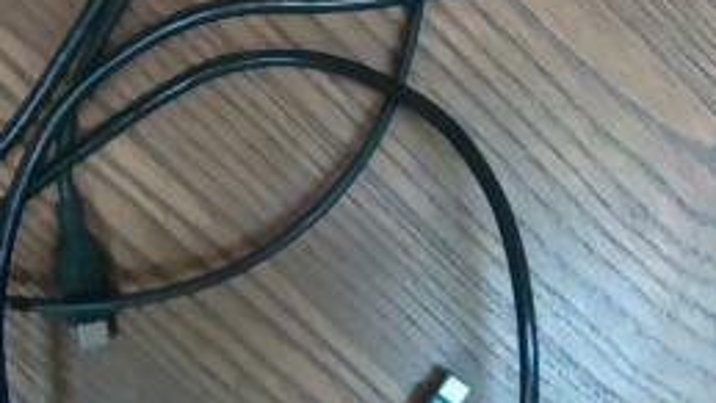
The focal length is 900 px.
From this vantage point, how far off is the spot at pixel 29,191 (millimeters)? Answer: 243 millimeters.
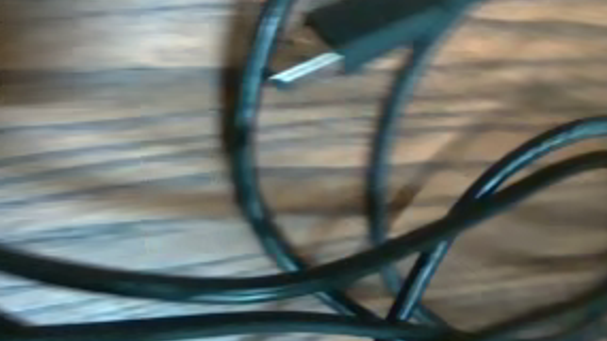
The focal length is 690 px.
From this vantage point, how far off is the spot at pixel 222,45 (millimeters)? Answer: 140 millimeters.
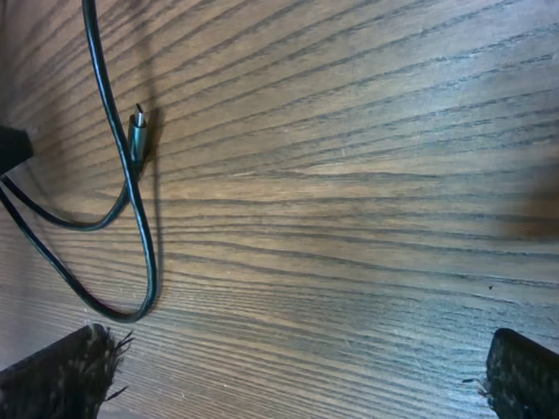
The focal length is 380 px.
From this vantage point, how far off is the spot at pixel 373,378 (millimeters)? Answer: 159 millimeters.
